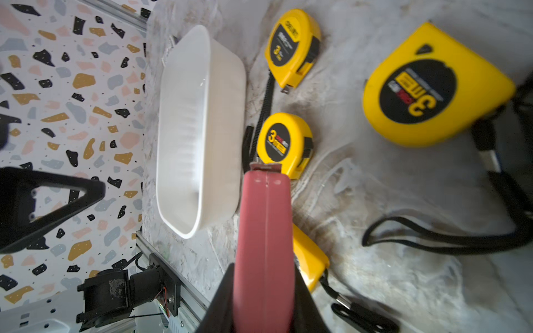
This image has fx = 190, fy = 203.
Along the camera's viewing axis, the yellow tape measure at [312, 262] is 15cm out.
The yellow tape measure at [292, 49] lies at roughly 17cm from the camera.
